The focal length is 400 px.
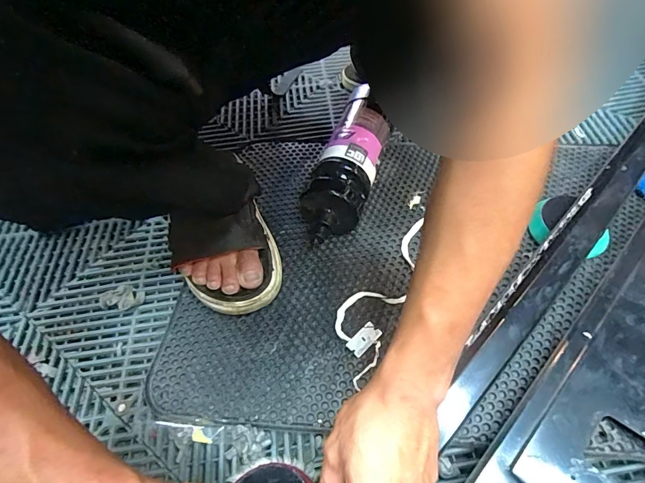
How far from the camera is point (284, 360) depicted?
44.5cm

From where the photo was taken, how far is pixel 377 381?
0.288 meters

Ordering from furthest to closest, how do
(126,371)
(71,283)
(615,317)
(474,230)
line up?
(71,283), (126,371), (615,317), (474,230)

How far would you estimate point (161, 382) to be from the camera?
1.469 ft

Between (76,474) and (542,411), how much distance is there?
39.3 cm

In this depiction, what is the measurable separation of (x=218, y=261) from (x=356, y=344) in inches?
7.68

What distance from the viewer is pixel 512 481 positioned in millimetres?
339

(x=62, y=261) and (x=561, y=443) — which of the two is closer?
(x=561, y=443)

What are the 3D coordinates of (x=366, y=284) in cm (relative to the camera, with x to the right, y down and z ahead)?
(5.5, 5.4, 49.1)

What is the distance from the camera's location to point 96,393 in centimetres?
45.9

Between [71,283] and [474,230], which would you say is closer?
[474,230]

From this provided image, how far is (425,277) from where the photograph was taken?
0.279 m

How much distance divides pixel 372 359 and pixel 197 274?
231 millimetres

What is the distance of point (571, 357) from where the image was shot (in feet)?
1.313

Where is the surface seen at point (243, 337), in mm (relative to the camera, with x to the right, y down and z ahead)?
(-89, 112, 466)

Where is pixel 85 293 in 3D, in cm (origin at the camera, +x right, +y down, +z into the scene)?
(-30.4, 6.9, 54.3)

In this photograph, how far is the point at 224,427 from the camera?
414 mm

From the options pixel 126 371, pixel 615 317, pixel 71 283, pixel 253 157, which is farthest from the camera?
pixel 253 157

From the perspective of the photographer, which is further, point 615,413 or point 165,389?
point 165,389

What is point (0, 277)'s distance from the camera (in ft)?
1.853

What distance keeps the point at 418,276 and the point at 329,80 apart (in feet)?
1.929

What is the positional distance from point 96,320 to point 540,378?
522 millimetres

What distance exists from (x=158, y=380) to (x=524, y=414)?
386 mm
